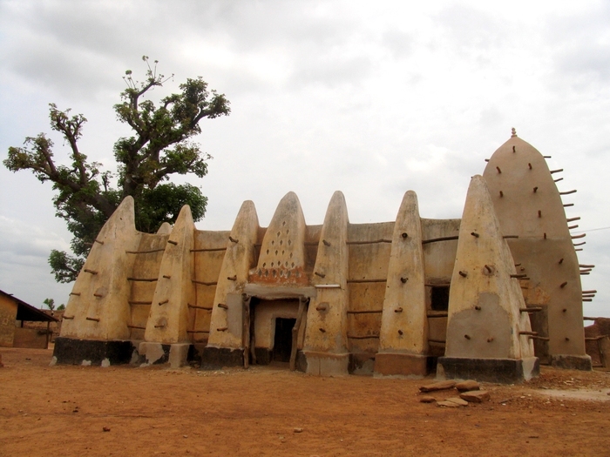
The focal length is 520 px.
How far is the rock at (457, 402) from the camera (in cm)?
826.6
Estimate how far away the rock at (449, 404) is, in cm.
818.0
